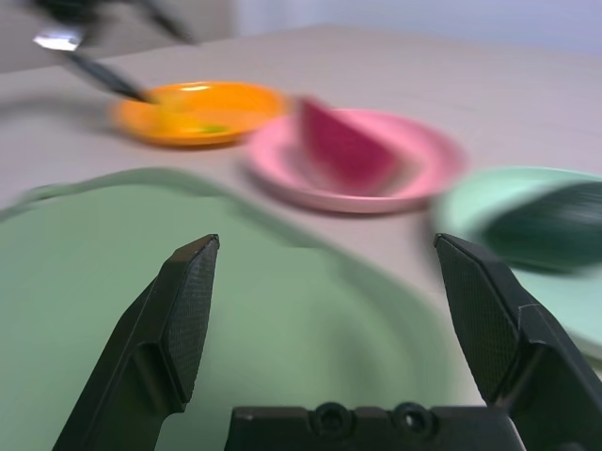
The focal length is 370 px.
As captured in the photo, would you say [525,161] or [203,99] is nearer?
[525,161]

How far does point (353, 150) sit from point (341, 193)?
0.116 ft

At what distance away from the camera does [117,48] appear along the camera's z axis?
0.861 meters

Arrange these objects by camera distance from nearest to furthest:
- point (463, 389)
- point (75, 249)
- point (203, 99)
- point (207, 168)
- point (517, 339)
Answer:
point (517, 339), point (463, 389), point (75, 249), point (207, 168), point (203, 99)

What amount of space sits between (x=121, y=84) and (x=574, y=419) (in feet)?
1.448

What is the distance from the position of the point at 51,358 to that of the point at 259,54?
2.293 ft

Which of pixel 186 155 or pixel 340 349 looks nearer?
pixel 340 349

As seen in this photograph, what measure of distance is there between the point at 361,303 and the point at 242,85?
1.214 feet

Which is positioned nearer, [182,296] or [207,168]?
[182,296]

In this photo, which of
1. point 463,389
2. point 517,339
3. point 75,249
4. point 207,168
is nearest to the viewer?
point 517,339

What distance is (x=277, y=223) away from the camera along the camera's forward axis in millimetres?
279

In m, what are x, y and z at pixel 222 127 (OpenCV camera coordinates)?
(-0.085, -0.114, 0.429)

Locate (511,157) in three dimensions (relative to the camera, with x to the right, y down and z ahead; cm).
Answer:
(21.3, -6.8, 36.4)

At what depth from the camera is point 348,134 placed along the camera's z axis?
28.0 centimetres

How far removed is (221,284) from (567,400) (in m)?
0.183

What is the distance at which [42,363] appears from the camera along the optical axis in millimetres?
175

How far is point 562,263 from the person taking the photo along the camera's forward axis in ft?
0.715

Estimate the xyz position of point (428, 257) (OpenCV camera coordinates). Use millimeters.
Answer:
(89, 22, 250)

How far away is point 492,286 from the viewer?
91 mm

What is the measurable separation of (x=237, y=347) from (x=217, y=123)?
316 millimetres

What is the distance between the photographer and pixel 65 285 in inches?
8.61

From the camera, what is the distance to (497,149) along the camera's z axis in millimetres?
378

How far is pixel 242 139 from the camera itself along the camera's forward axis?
40.0 cm
